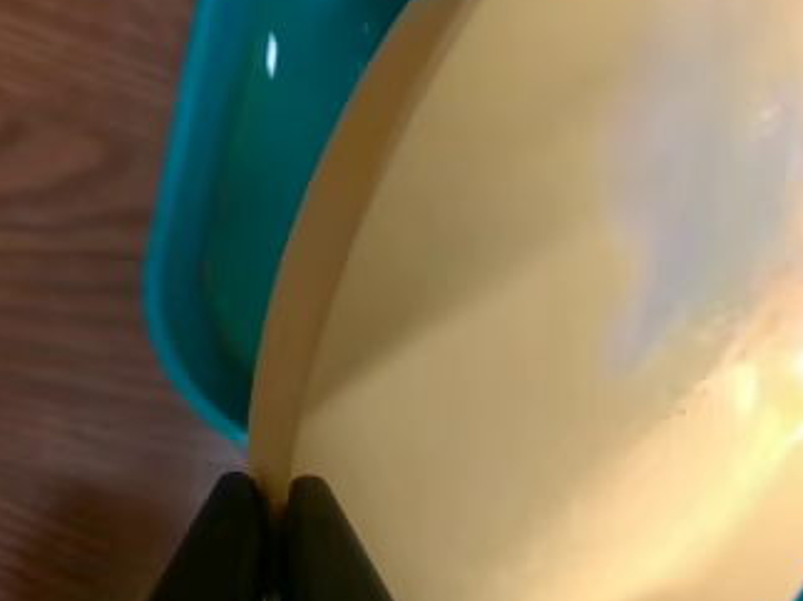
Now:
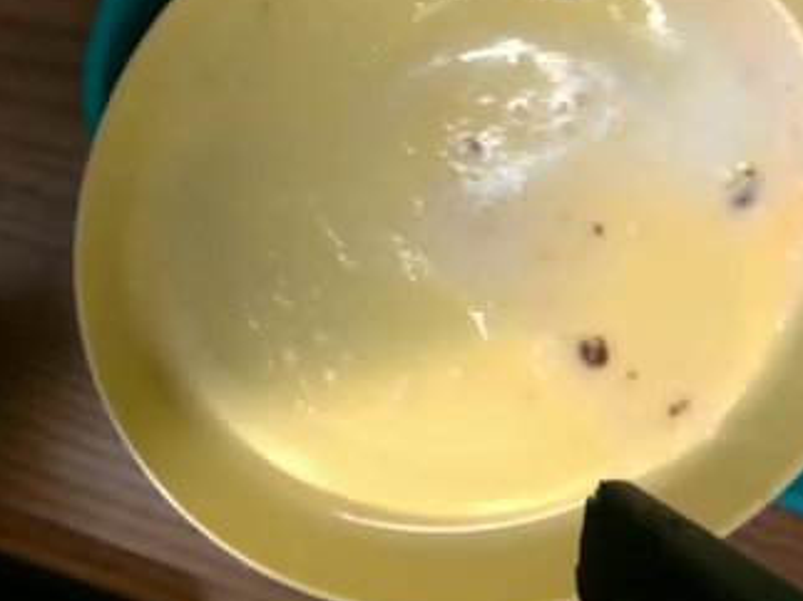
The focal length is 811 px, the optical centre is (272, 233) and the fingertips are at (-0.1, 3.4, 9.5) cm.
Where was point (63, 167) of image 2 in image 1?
[141, 376]
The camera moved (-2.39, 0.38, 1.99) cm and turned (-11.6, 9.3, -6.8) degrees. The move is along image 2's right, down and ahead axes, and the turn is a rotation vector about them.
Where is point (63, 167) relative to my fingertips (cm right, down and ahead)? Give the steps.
Match in image 1: (141, 376)
Lens distortion: small
Corrected for the turn = (141, 376) rotated by (11.6, -9.3, 6.8) degrees = (-3, 188)
Shift in x = -3 - 63 = -66 px
Pixels from centre = -3 - 272 = -275 px
Depth = (focal length * move right - pixels from centre * move ahead) / shift = (811 * (-2.39) - (-275) * 1.99) / (-66) = (-1938.29 - (-547.25)) / (-66) = -1391.04 / (-66) = 21.1 cm
Right of the camera = (x - centre x) * depth / focal length = (63 - 272) * 21.1 / 811 = -5.4 cm
Down from the camera = (y - centre y) * depth / focal length = (167 - 233) * 21.1 / 811 = -1.7 cm
Offset = (right, down, depth) - fingertips = (-5.4, -1.7, 21.1) - (-0.1, 3.4, 9.5) = (-5.3, -5.1, 11.6) cm
Is that point where the fingertips would close? no
